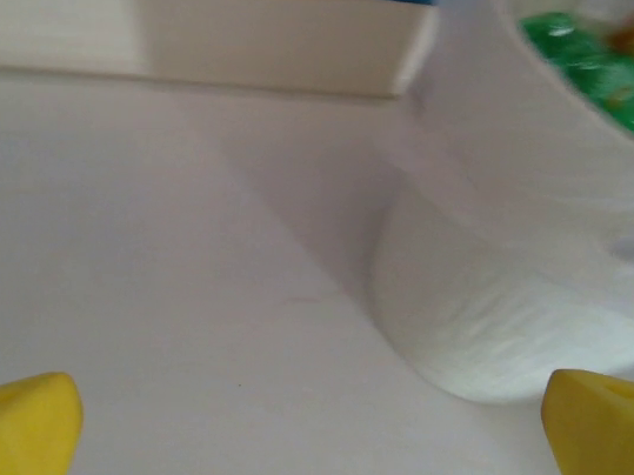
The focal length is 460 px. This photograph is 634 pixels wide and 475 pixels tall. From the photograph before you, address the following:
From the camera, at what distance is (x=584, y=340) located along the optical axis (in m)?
0.284

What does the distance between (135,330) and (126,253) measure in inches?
3.22

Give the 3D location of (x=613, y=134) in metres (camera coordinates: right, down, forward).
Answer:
(0.120, -0.042, 0.188)

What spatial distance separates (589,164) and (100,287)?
39.3 centimetres

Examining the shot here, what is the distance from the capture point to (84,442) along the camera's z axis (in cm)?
34.9

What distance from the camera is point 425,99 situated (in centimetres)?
29.3

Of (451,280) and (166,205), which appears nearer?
(451,280)

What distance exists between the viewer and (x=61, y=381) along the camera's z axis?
88 millimetres

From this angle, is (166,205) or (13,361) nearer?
(13,361)

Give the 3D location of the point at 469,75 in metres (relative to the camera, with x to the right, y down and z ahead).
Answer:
(0.082, -0.087, 0.248)

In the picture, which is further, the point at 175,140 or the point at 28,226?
the point at 175,140

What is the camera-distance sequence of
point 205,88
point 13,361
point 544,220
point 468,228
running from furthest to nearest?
point 205,88 > point 13,361 > point 468,228 > point 544,220

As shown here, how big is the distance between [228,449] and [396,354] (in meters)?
0.172

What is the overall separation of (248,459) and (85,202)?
297 mm

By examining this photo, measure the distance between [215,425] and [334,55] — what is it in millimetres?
464

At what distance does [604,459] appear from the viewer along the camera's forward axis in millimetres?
79

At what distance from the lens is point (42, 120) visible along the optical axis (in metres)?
0.515

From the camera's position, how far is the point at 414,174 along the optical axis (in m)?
0.306

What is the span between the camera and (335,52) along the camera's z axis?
597mm

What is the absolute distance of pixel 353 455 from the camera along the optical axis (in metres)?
0.382

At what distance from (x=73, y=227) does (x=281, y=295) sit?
0.217 meters

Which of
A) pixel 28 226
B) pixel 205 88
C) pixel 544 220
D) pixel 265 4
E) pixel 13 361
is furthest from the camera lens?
pixel 205 88

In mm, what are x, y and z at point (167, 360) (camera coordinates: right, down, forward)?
(-128, 105, 395)
